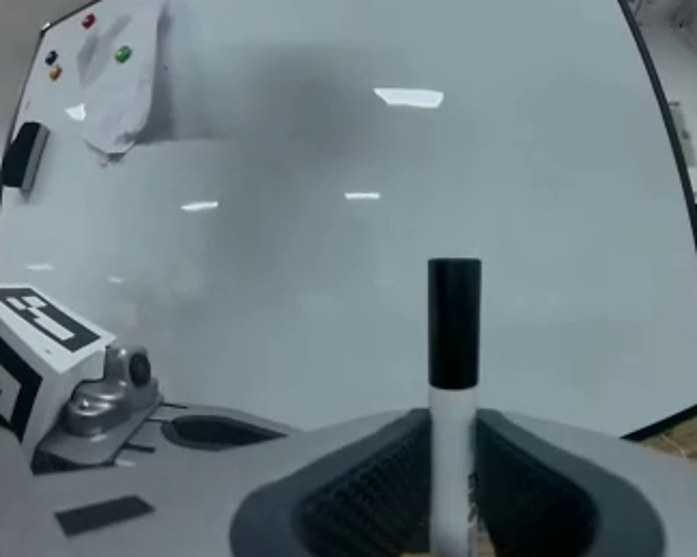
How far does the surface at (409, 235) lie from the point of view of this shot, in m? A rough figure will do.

0.37 meters

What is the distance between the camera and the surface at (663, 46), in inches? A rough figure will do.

57 inches

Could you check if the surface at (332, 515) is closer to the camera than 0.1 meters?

Yes

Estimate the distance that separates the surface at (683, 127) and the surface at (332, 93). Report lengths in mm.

2908 millimeters

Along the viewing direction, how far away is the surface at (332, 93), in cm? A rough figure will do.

39 centimeters

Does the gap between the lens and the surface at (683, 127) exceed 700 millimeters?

Yes

